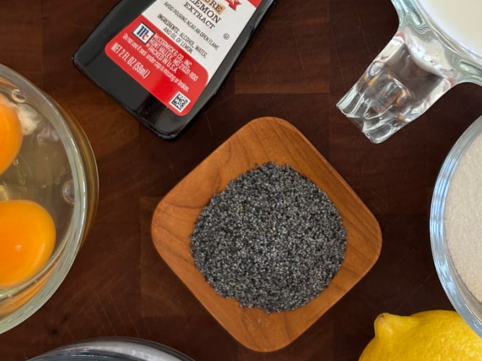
So is the wooden bowl of poppy seeds @ (265, 233) further from the camera than 30 centimetres, would you say? True or false?
True.
Along the viewing direction, how far away is the lemon extract bottle?
Around 36.5 centimetres.
I'm checking: the wooden square bowl @ (216, 181) further than 60 centimetres from the camera? True or false?
False.
How far is the spot at pixel (314, 56) from where the picture was taken?
Around 38.2 centimetres.
what depth is the spot at pixel (271, 63) at
Around 38.2 centimetres.
